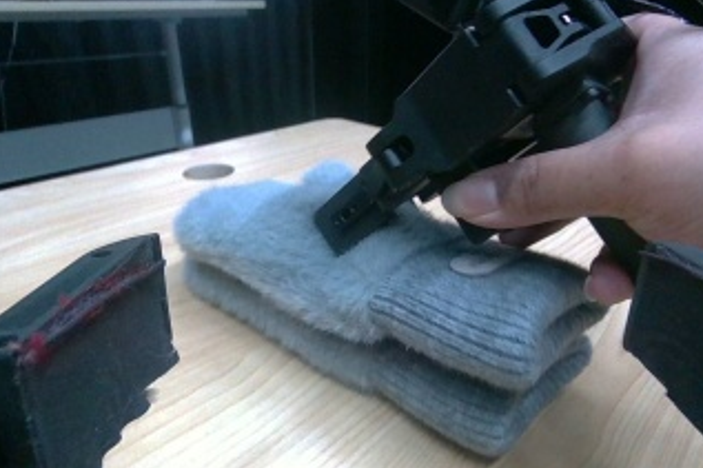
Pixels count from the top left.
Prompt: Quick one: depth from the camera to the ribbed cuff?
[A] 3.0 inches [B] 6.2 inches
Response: [B] 6.2 inches

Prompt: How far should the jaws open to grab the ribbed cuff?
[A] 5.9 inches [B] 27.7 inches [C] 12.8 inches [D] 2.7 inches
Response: [D] 2.7 inches

